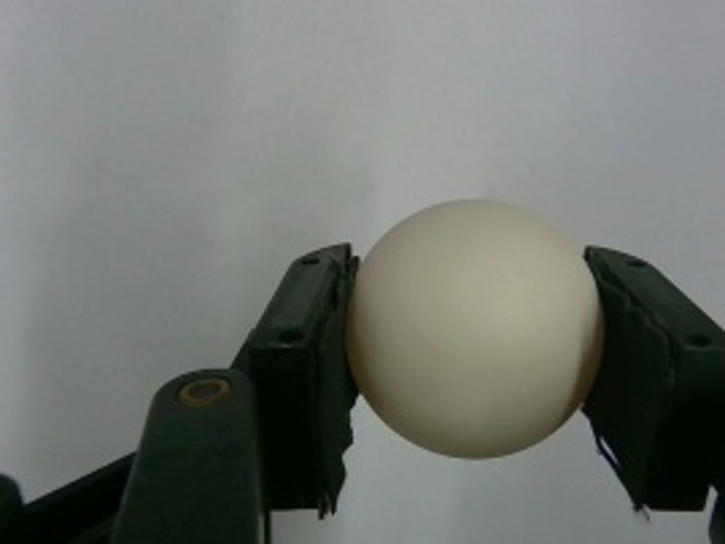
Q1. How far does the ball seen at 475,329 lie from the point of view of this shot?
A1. Close to 70 mm.

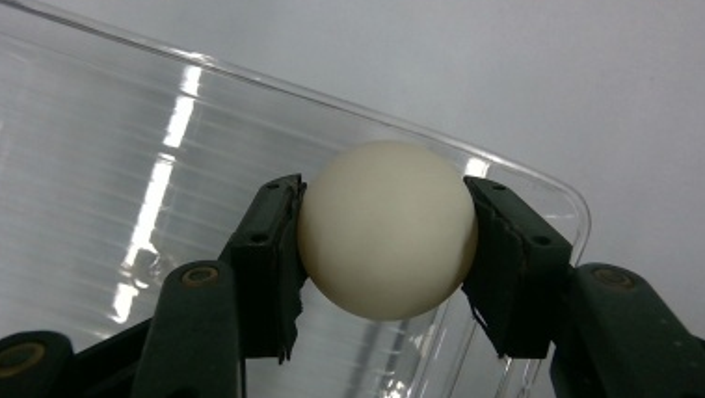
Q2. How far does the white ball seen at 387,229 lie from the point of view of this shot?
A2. Close to 72 mm.

